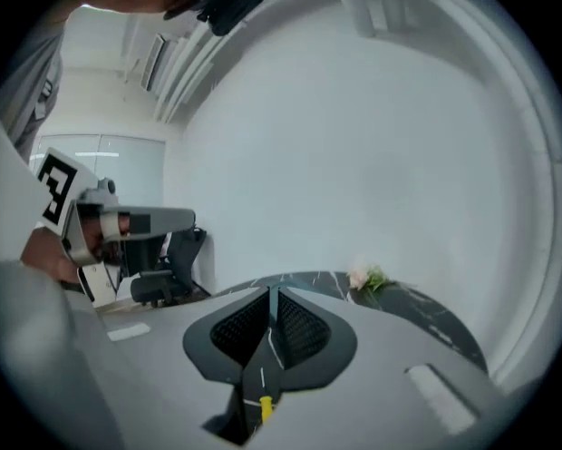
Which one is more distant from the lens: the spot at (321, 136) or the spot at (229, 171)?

spot at (229, 171)

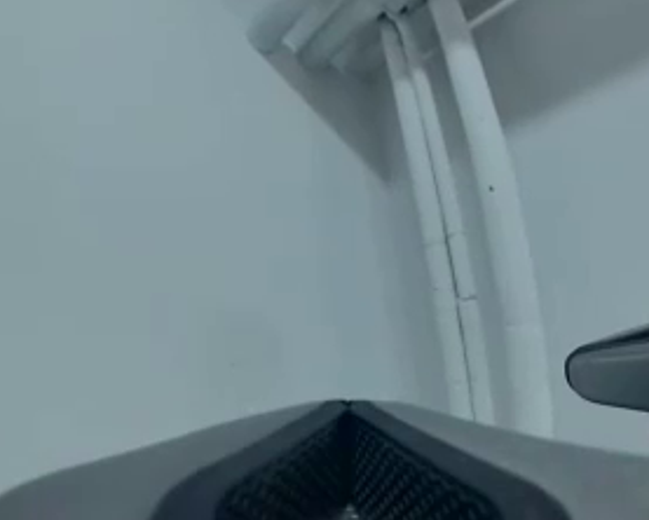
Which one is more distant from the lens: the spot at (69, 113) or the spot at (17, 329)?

spot at (69, 113)

